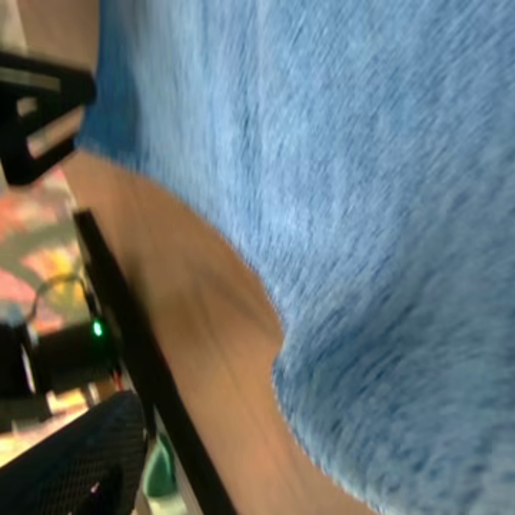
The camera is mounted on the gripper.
**Question:** How far do I need to slide sideways to line up with the blue cloth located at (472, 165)? Round it.
**Answer:** right 3 cm

**Question:** Where is the blue cloth vertically relative to where my hand is pointing, in the wrist camera image? Round it.
**Answer:** up 5 cm

**Question:** For this image, determine the depth of the blue cloth. Round it.
**Answer:** 8 cm

